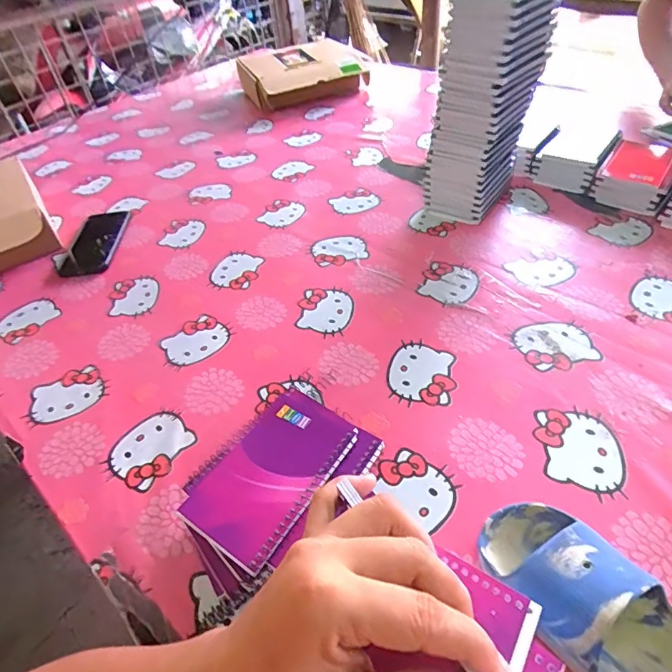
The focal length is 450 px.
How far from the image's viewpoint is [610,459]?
0.403 meters

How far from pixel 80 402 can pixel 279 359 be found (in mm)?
232

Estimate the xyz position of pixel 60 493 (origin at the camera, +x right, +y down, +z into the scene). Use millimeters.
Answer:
(-266, 152, 433)

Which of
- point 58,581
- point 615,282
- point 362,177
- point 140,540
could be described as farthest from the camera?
point 58,581

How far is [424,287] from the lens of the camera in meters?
0.587

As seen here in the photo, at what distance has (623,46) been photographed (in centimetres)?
145.6

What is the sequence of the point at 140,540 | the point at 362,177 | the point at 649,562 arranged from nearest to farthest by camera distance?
the point at 649,562, the point at 140,540, the point at 362,177

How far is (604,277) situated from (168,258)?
61.7cm

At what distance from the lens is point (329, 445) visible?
37.7cm

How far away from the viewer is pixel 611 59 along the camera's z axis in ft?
4.905

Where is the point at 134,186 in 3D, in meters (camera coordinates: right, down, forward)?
(-0.408, -0.303, 0.911)

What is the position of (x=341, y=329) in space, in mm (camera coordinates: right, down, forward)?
(7, -8, 556)

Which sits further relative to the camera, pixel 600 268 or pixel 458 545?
pixel 600 268

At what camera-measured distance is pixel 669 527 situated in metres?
0.359

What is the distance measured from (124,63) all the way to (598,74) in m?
1.536

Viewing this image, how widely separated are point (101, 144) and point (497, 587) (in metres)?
1.217

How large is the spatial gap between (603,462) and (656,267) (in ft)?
1.040

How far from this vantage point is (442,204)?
0.683 meters

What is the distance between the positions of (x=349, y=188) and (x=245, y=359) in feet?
1.336

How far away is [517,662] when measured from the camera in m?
0.236

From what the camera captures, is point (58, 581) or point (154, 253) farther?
point (58, 581)

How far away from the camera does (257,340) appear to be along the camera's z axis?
1.805ft

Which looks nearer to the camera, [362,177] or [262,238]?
[262,238]
